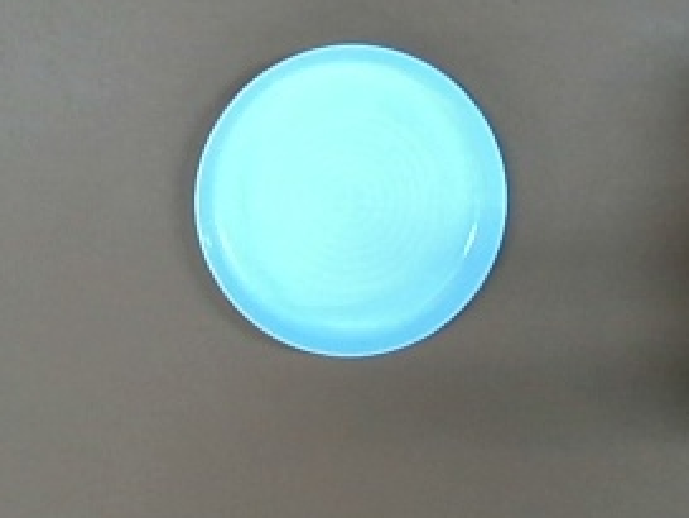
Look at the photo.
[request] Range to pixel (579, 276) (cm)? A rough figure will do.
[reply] 62
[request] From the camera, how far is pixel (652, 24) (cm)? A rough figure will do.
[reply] 61
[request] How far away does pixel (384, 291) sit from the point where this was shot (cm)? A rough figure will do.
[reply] 61
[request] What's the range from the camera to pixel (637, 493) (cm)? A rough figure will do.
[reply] 64
